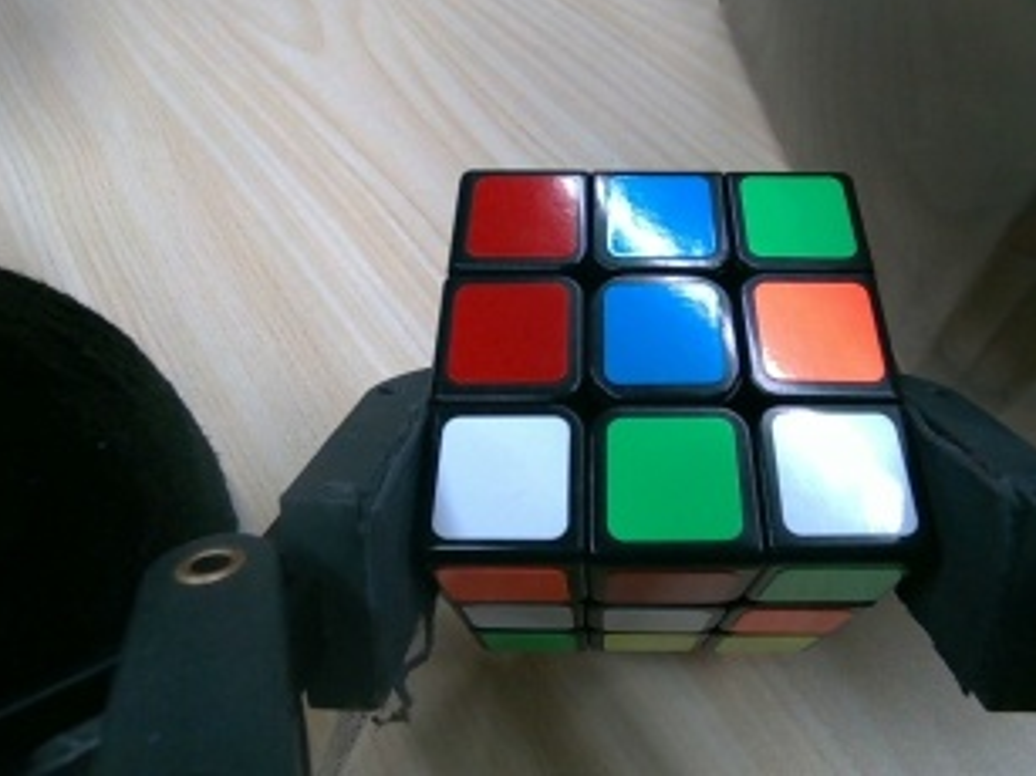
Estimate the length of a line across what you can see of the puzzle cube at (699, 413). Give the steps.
Actual size ≈ 4.8 cm
Edges: (433, 413), (899, 413)
Size in the image = 899 − 433 = 466 px
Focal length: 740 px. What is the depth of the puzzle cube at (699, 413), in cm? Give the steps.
Depth = focal length × actual size / size in the image = 740 × 4.8 / 466 = 7.6 cm
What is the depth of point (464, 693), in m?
0.138
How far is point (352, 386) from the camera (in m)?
0.175
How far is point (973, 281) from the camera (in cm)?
13.0
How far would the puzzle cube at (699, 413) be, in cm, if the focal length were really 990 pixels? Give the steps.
Depth = focal length × actual size / size in the image = 990 × 4.8 / 466 = 10.2 cm
